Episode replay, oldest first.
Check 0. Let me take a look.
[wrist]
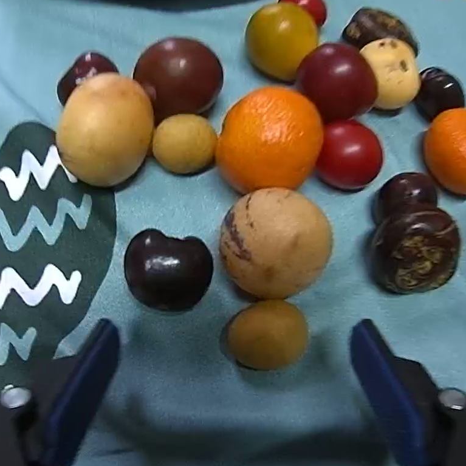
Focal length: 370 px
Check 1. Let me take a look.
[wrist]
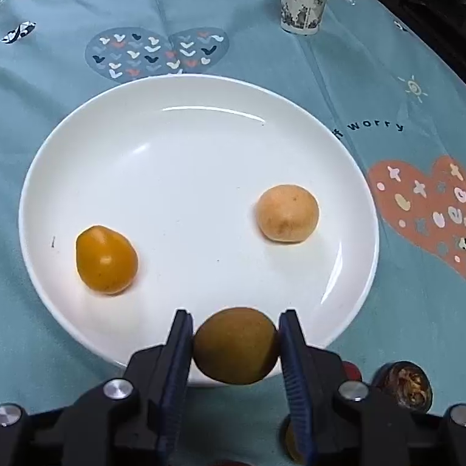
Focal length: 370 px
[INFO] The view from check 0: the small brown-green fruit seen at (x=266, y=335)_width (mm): 30
